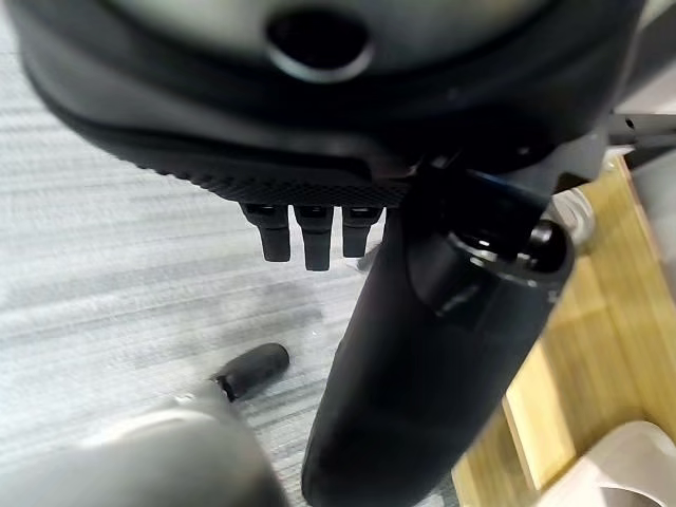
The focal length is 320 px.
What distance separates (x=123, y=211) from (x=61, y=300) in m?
0.166

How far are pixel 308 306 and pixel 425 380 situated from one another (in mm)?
544

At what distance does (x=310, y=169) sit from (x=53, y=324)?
25.31 inches

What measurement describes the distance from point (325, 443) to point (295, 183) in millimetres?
71

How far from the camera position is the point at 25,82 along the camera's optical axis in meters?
0.531

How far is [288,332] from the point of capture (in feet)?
1.912

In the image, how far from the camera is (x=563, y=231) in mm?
62

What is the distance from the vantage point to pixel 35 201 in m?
0.514

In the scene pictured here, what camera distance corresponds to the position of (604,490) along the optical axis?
339 millimetres

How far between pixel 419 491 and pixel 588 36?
0.326 feet

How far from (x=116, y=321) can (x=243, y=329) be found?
0.195 meters

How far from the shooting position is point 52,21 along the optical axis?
4.0cm

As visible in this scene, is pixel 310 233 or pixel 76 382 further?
pixel 76 382

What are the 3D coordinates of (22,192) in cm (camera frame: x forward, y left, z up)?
(51.1, 53.0, 11.8)

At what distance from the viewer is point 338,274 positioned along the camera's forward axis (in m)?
0.625

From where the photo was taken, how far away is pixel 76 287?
1.686ft

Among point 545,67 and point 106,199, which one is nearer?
point 545,67

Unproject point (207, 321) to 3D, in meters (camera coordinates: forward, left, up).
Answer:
(0.551, 0.250, -0.095)

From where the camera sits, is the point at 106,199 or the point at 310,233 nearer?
the point at 310,233

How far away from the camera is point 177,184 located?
0.569 metres

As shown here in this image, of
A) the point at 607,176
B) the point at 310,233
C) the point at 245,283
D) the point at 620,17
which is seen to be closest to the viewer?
the point at 620,17

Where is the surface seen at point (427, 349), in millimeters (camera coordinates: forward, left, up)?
(64, -15, -17)

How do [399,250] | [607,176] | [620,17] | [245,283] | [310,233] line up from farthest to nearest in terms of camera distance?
1. [245,283]
2. [607,176]
3. [310,233]
4. [399,250]
5. [620,17]
